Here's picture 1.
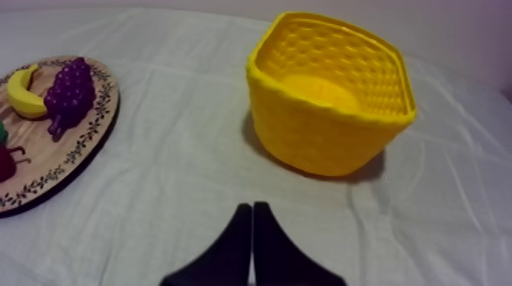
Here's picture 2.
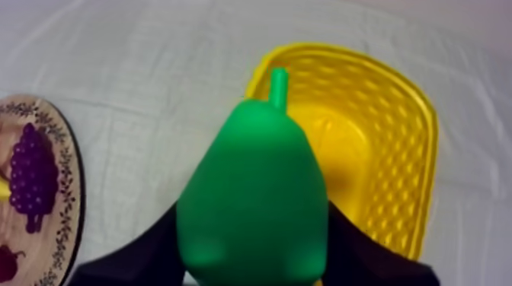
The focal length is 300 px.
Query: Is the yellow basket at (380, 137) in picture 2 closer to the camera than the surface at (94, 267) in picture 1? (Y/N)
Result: N.
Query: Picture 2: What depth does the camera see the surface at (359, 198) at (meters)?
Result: About 0.318 m.
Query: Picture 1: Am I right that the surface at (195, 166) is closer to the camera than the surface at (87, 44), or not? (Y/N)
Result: Y.
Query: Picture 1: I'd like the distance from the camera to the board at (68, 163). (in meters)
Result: About 0.270 m.
